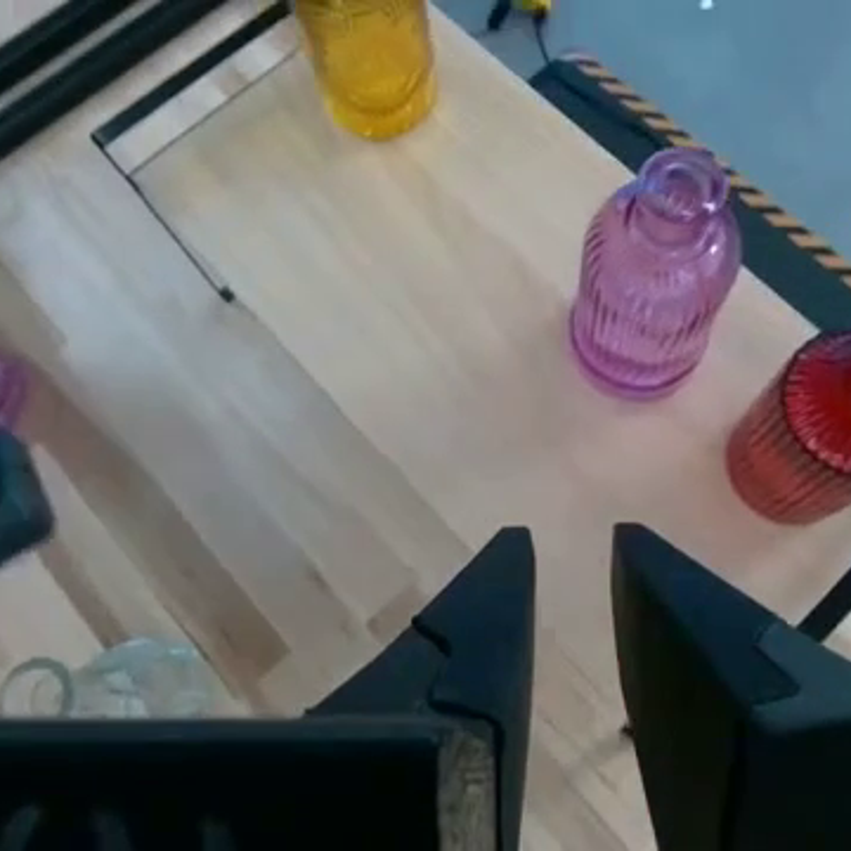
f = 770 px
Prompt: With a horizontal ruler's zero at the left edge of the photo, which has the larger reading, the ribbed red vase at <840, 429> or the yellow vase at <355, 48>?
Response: the ribbed red vase

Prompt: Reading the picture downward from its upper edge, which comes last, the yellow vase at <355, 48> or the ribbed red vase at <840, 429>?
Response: the ribbed red vase

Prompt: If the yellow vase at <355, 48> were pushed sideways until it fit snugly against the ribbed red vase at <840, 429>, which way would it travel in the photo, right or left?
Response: right

